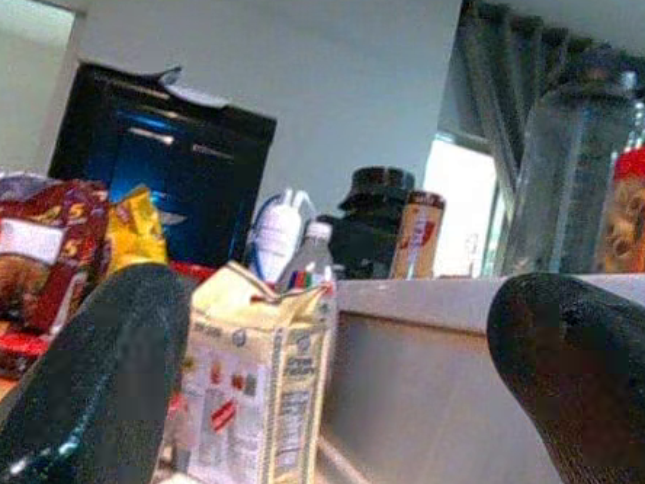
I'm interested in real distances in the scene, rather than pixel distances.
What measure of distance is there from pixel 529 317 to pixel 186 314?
57 mm

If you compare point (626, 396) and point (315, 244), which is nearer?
point (626, 396)

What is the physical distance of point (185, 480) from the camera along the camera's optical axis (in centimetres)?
56.8

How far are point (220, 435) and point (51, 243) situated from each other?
0.252 metres

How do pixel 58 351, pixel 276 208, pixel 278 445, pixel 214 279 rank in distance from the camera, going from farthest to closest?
pixel 276 208 → pixel 214 279 → pixel 278 445 → pixel 58 351

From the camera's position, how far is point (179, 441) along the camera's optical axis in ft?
1.921

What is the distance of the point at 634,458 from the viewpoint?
69 mm

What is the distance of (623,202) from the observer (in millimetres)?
509

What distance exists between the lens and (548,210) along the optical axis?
64.4 centimetres

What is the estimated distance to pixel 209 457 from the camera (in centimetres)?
56.0

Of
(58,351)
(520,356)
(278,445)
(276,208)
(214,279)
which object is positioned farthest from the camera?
(276,208)

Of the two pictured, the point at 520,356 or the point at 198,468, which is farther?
the point at 198,468

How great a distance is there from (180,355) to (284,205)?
743 millimetres

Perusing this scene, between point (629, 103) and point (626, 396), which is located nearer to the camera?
point (626, 396)

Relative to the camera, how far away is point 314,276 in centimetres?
65.1

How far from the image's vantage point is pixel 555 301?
8.6 centimetres

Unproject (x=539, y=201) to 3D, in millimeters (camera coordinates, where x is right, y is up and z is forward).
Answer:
(236, 44, 649)

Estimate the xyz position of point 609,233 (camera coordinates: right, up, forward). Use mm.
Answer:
(243, 7, 508)

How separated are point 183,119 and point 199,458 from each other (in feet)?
1.452

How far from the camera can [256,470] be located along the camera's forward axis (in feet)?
1.729

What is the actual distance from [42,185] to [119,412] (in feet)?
2.049

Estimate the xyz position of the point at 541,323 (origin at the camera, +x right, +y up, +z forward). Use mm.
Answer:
(33, -12, 89)

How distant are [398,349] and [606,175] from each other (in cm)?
27.2
